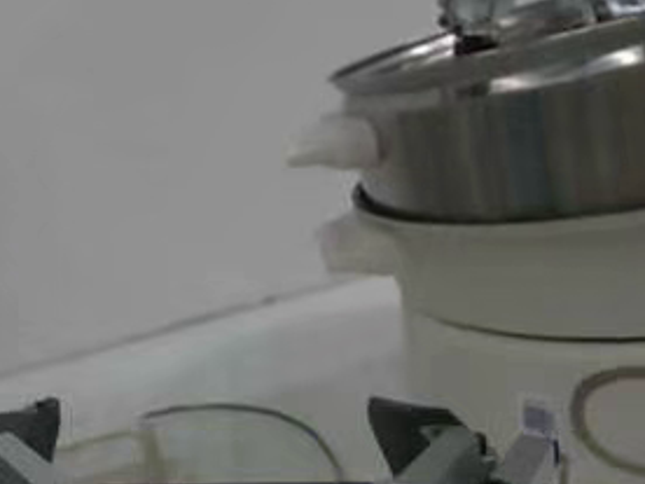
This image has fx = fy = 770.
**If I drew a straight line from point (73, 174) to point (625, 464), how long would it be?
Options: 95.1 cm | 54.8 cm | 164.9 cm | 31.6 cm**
54.8 cm

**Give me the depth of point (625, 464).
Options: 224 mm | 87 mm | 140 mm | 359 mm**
359 mm

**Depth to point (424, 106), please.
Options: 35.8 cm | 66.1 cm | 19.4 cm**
35.8 cm

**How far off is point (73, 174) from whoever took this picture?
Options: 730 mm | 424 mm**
730 mm

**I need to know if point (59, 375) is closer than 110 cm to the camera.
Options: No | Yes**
Yes

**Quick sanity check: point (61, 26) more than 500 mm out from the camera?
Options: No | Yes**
Yes

